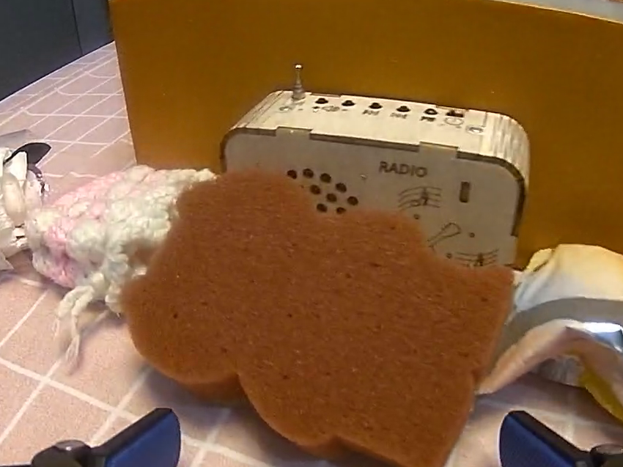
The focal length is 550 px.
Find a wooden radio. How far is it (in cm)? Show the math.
Pixel: (388, 173)
Endpoints: (230, 129), (529, 199)
Span in the image = √((529 - 230)² + (199 - 129)²) = 307 px
True span ≈ 10.9 cm
Depth = focal length · true span / span in the image = 550 · 10.9 / 307 = 19.5 cm
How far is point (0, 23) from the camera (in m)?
1.839
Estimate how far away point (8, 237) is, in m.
0.225
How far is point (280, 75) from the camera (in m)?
0.214
